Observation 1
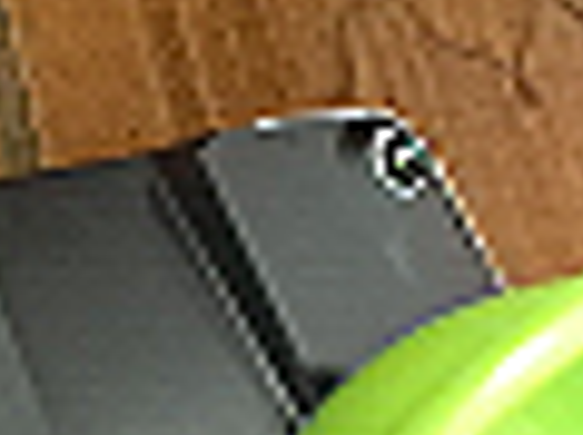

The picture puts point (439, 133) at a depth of 51 inches.
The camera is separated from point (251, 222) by 25 inches.
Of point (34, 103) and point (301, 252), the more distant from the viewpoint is point (34, 103).
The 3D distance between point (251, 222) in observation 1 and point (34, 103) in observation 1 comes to 14 inches.
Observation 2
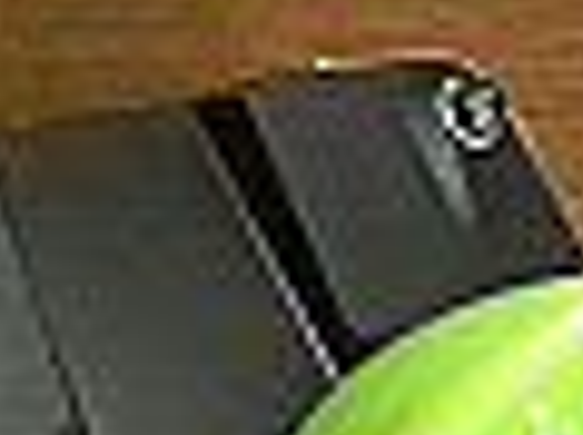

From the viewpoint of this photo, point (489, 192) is 27 inches away.
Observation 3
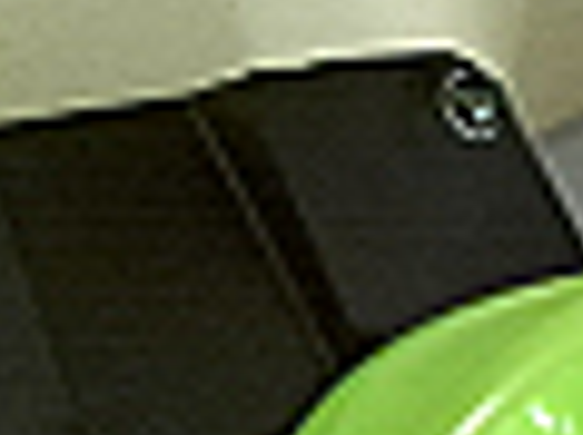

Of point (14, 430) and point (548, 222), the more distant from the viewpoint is point (548, 222).
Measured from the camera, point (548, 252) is 27 inches away.
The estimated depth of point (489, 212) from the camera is 26 inches.
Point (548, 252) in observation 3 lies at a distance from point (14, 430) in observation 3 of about 16 inches.
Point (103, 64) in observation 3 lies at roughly 35 inches from the camera.
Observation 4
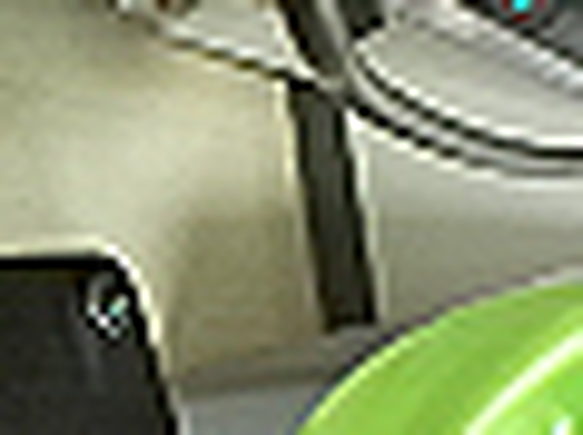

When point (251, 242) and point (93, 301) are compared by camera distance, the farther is point (251, 242).
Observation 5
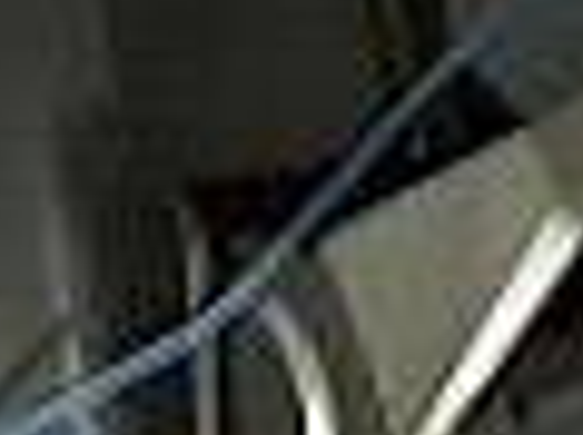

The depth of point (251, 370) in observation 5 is 13 inches.
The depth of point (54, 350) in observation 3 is 17 inches.
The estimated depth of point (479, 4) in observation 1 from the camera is 58 inches.
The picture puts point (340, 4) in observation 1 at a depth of 50 inches.
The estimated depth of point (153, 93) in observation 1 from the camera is 40 inches.
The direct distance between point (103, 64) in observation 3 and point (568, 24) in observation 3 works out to 26 inches.
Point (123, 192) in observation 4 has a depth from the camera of 51 inches.
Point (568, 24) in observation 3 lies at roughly 51 inches from the camera.
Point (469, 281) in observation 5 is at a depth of 11 inches.
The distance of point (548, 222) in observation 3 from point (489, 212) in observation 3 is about 2 inches.
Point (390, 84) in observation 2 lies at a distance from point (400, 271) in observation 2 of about 6 inches.
